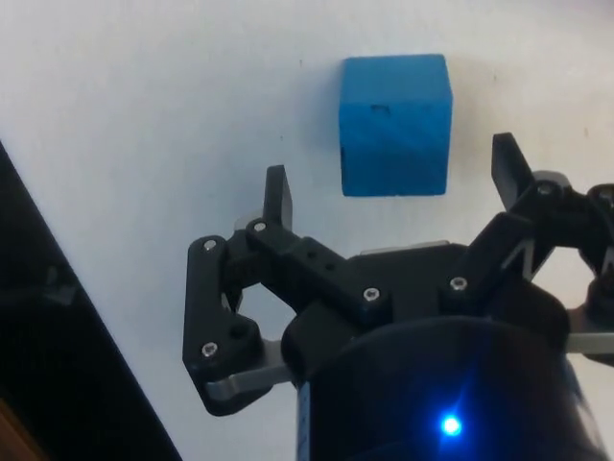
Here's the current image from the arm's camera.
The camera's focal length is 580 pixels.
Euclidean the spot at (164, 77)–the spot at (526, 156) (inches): 7.7
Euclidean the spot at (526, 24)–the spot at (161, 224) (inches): 9.3
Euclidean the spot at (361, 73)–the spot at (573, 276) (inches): 7.6
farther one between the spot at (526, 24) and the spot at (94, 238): spot at (94, 238)
